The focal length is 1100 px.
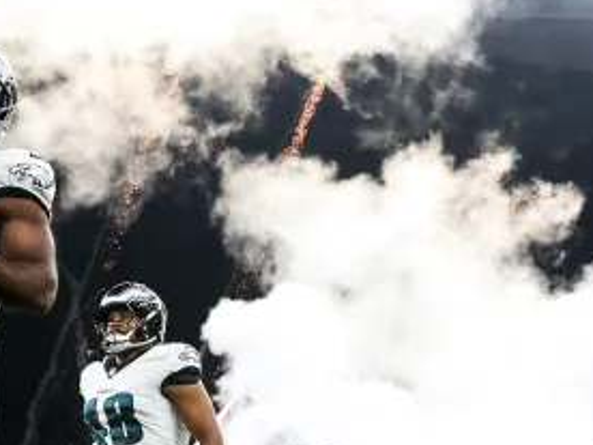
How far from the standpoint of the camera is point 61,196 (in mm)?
23238

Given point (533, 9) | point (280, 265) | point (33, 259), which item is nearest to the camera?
point (33, 259)

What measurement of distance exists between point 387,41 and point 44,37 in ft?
21.6

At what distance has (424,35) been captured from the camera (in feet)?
70.8

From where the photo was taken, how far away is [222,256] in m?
25.0

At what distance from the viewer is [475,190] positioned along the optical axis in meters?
23.6

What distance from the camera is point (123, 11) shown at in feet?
63.4

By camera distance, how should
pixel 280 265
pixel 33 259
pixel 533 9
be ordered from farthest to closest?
pixel 280 265 → pixel 533 9 → pixel 33 259

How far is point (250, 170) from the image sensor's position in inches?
940

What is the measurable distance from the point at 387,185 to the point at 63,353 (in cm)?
891

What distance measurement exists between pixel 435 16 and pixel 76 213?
8.54m

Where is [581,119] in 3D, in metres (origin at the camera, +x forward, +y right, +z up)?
(23.82, 6.12, 2.20)

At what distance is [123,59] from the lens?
20.1 m

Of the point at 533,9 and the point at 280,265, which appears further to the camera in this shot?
the point at 280,265

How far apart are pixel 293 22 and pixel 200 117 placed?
3.31 m

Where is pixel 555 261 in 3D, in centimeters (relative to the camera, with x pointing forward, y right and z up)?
(2384, 561, -85)

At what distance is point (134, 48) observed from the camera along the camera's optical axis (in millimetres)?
19943

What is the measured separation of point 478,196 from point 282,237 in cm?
435

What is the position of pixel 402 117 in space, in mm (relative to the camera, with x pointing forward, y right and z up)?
(23317, 2236, 2198)

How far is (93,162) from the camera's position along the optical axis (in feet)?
72.6

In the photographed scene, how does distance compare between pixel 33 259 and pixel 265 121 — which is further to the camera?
pixel 265 121

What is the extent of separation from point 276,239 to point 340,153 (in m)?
2.52
